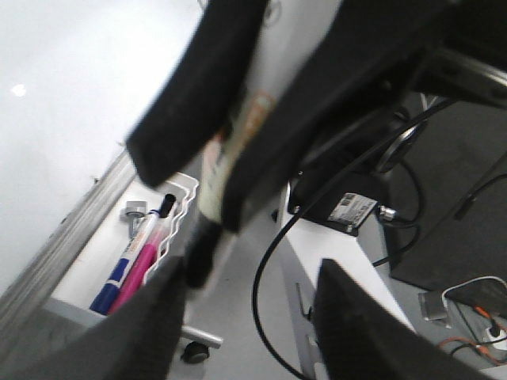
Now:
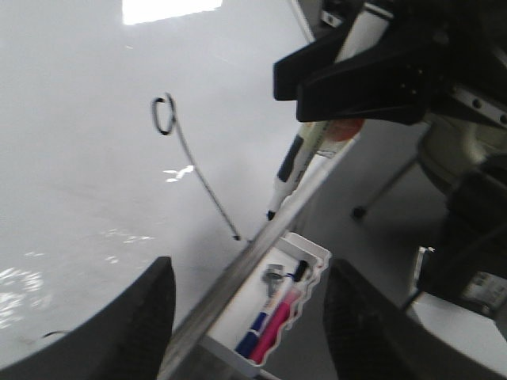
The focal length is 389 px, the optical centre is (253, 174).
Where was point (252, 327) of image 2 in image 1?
[110, 277]
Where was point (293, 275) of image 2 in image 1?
[158, 212]
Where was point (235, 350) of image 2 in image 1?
[90, 308]
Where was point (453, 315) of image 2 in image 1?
[321, 236]
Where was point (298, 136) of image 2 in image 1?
moved
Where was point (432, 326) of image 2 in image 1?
[302, 249]
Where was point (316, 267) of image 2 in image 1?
[184, 199]
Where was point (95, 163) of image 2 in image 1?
out of view
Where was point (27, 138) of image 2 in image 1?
out of view
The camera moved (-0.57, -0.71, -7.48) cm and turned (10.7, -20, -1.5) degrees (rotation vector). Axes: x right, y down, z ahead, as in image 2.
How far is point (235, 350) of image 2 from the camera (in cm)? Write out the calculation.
Match in image 1: (90, 308)
Lens distortion: small
Corrected for the turn = (90, 308) rotated by (-10.7, 20, 1.5) degrees = (224, 378)
Shift in y = 378 - 350 = 28 px
Pixels from centre = 378 - 174 = 204 px
Depth = (focal length * move down - pixels from centre * move ahead) / shift = (389 * (-0.71) - 204 * (-7.48)) / 28 = (-276.19 - (-1525.92)) / 28 = 1249.73 / 28 = 44.6 cm
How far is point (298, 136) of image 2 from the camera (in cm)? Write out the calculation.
Match in image 1: it moved, so can't triangulate
Depth: about 21.2 cm
